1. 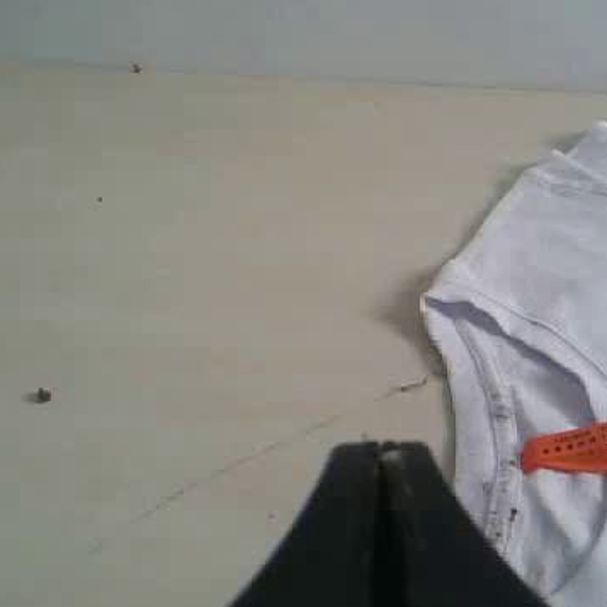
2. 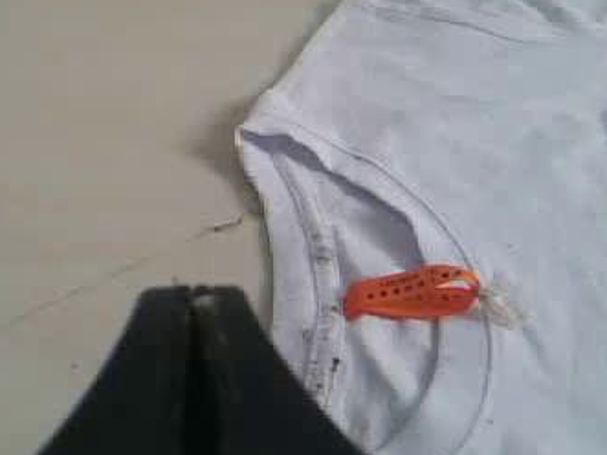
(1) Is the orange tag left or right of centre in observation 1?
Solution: right
